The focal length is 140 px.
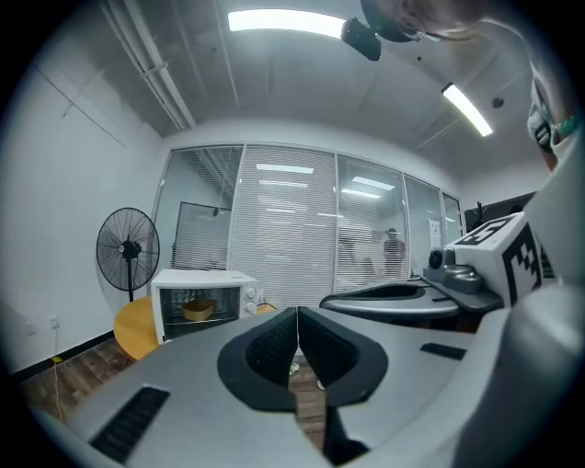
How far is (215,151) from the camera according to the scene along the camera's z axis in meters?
1.423

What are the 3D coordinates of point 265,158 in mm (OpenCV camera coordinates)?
(-308, -856, 1447)

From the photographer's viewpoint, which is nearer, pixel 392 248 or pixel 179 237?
pixel 179 237

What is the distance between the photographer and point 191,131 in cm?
139.6

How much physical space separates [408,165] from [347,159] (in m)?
1.182

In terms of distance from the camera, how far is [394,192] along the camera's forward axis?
5.202ft

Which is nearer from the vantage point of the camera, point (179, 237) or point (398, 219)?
point (179, 237)

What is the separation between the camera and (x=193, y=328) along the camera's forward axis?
43.8cm

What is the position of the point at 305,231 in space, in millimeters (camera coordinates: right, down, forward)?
(135, -28, 1391)

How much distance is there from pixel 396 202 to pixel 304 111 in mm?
1771

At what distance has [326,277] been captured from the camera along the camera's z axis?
1.354m

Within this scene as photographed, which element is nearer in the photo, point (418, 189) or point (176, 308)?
point (176, 308)

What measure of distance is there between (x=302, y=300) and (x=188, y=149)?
2.271 m

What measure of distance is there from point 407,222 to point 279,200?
5.513 ft

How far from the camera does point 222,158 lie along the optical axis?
55.93 inches

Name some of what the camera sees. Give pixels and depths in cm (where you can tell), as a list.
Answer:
- microwave (200, 278): 49.3 cm
- container (199, 309)

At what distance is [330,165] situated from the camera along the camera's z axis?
4.972 feet

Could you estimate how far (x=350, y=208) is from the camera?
1476 mm
